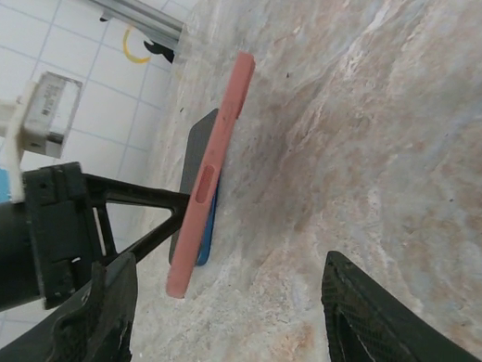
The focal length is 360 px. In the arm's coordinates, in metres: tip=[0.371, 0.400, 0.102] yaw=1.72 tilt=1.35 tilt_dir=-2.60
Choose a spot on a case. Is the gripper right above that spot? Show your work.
Case: pixel (210, 172)
Where the gripper would land: (445, 314)
Gap right in the image ≈ -0.064 m
Gap up in the image ≈ 0.077 m
Image right, in the arm's axes = (cos(yaw), sin(yaw)) = (cos(1.72), sin(1.72)) = (-0.149, 0.989)
Image up, in the arm's axes = (-sin(yaw), cos(yaw)) = (-0.989, -0.149)
Move = gap right · image right + gap up · image up = -0.064 · (-0.149, 0.989) + 0.077 · (-0.989, -0.149) = (-0.067, -0.075) m
Target = tip + move = (0.371, 0.400) + (-0.067, -0.075) = (0.304, 0.325) m
Length of the move = √((-0.067)² + (-0.075)²) = 0.101 m
Lined up (within 0.02 m)? 0.101 ≥ 0.02, so no
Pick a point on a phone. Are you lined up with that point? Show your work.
Phone: pixel (190, 152)
Where the gripper would land: (445, 314)
Gap right in the image ≈ -0.201 m
Gap up in the image ≈ 0.194 m
Image right, in the arm's axes = (cos(yaw), sin(yaw)) = (cos(1.72), sin(1.72)) = (-0.149, 0.989)
Image up, in the arm's axes = (-sin(yaw), cos(yaw)) = (-0.989, -0.149)
Move = gap right · image right + gap up · image up = -0.201 · (-0.149, 0.989) + 0.194 · (-0.989, -0.149) = (-0.162, -0.228) m
Target = tip + move = (0.371, 0.400) + (-0.162, -0.228) = (0.209, 0.172) m
Length of the move = √((-0.162)² + (-0.228)²) = 0.280 m
Lined up (within 0.02 m)? 0.280 ≥ 0.02, so no
